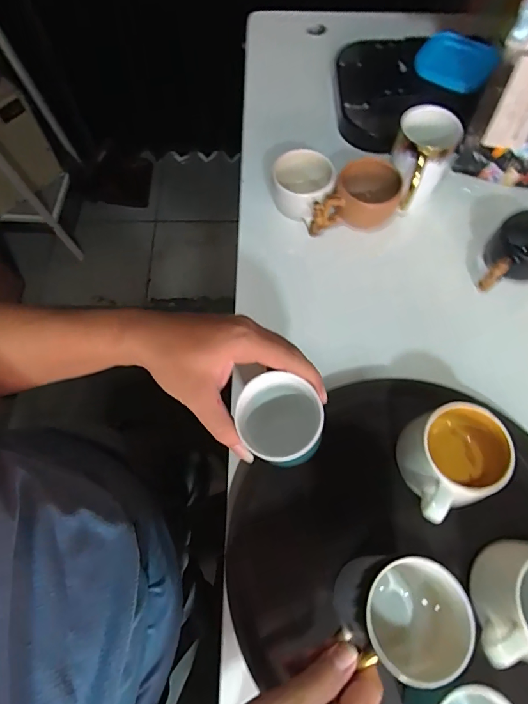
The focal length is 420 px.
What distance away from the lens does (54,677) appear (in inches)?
9.04

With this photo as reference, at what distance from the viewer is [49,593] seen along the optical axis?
0.808 ft

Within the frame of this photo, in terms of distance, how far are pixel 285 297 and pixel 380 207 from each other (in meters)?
0.191

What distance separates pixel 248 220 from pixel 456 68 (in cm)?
36.4

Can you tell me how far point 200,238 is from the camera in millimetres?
1657

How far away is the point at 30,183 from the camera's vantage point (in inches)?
58.13

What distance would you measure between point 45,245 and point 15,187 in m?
0.307

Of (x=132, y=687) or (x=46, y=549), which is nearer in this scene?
(x=46, y=549)

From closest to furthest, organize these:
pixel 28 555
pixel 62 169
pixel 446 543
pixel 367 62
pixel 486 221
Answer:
pixel 28 555, pixel 446 543, pixel 486 221, pixel 367 62, pixel 62 169

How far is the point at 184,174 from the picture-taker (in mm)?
1859

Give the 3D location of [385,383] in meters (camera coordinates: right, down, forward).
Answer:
(0.133, 0.035, 0.458)

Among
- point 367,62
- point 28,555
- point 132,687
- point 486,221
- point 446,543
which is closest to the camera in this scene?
point 28,555

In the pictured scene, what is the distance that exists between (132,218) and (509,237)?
1.600 meters

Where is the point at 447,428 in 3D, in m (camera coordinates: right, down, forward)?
(0.190, 0.080, 0.433)

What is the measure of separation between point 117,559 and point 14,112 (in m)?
1.478

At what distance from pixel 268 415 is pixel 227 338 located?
0.101 m

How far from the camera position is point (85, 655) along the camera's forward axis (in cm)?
25.4

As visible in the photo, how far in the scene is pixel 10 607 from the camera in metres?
0.212

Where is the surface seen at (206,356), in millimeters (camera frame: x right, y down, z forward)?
(-42, 4, 307)

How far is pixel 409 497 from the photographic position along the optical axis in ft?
1.371

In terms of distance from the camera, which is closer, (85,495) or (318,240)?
(85,495)

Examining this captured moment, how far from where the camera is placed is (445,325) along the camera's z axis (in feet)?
2.070

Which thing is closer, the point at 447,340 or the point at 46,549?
the point at 46,549
